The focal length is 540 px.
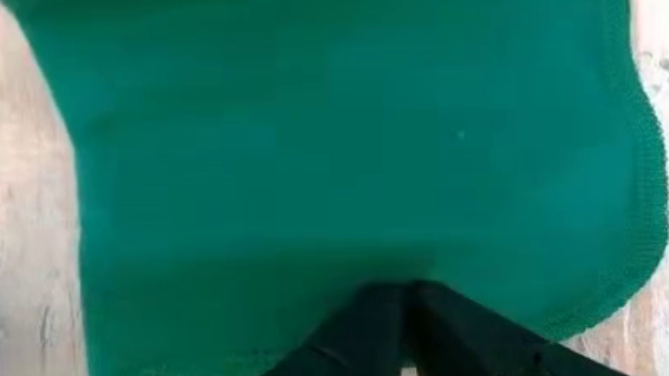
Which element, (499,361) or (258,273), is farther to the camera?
(258,273)

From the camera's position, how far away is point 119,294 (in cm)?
10.6

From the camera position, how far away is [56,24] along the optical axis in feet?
0.377

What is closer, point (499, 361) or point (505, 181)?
point (499, 361)

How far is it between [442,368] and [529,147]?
0.056 m

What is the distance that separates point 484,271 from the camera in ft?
0.369

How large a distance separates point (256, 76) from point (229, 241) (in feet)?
0.111

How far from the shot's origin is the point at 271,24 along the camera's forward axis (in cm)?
11.3

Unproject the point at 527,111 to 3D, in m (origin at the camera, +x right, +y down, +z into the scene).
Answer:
(0.041, -0.016, 0.115)

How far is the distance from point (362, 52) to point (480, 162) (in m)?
0.033

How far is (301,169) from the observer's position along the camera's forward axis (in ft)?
0.357

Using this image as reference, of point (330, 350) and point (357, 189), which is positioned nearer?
point (330, 350)

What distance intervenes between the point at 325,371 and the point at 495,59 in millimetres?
79

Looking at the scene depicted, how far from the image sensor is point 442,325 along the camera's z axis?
0.260ft

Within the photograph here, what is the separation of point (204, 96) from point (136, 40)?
19mm

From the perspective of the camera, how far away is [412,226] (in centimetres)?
11.1

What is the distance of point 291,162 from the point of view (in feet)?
0.357

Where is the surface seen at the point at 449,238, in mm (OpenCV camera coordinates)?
(24, 10, 112)

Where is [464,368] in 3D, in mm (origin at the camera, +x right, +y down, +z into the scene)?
(17, 23, 68)

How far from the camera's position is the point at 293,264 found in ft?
0.355

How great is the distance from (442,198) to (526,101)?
28mm
